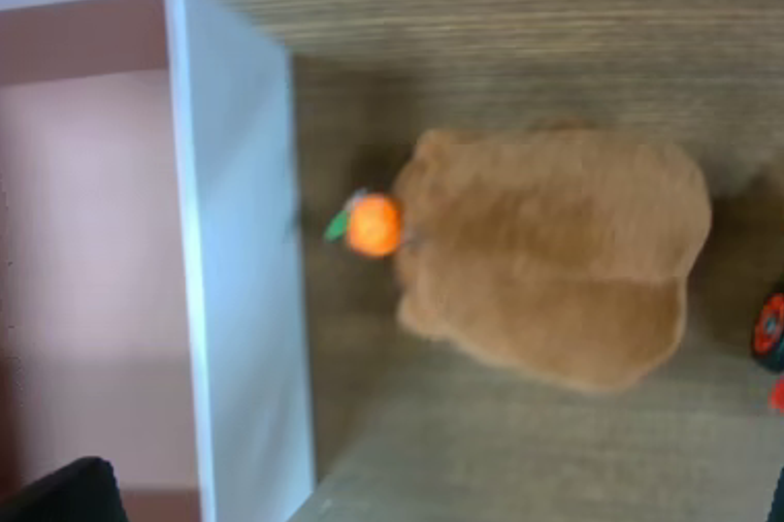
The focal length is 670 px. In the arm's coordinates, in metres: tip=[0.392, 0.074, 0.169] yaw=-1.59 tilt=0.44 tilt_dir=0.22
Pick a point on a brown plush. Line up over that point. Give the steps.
Brown plush: pixel (558, 217)
Going straight down, the gripper lands at: (486, 359)
Gap right in the image ≈ 0.021 m
Gap up in the image ≈ 0.043 m
Image right, in the arm's axes = (cos(yaw), sin(yaw)) = (cos(-1.59), sin(-1.59)) = (-0.019, -1.000)
Image up, in the arm's axes = (-sin(yaw), cos(yaw)) = (1.000, -0.019)
Move = gap right * image right + gap up * image up = 0.021 * (-0.019, -1.000) + 0.043 * (1.000, -0.019) = (0.043, -0.022) m
Goal = tip + move = (0.392, 0.074) + (0.043, -0.022) = (0.435, 0.052) m
Distance to move = sqrt(0.043^2 + (-0.022)^2) = 0.048 m
Lined up before the move (within 0.02 m)? 0.048 >= 0.02, so no
